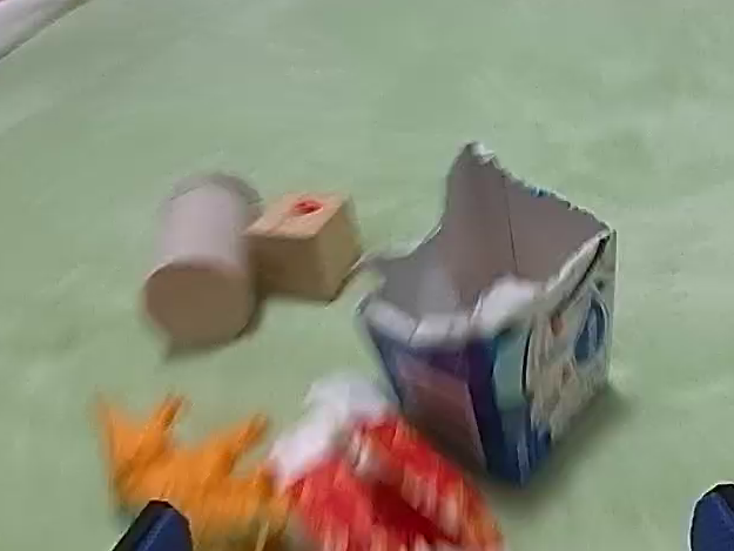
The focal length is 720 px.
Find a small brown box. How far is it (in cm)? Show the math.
Position in the image: (304, 242)
Endpoints: (250, 249), (362, 249)
Span in the image = 362 − 250 = 112 px
True span ≈ 4.9 cm
Distance from the camera = focal length × true span / span in the image = 720 × 4.9 / 112 = 31.5 cm
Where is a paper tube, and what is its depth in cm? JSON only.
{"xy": [201, 267], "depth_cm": 28.0}
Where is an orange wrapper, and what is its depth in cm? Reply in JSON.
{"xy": [188, 475], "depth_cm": 22.0}
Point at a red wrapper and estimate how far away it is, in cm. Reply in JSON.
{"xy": [401, 511], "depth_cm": 19.9}
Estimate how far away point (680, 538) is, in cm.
19.5
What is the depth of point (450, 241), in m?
0.191
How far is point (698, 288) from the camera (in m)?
0.271
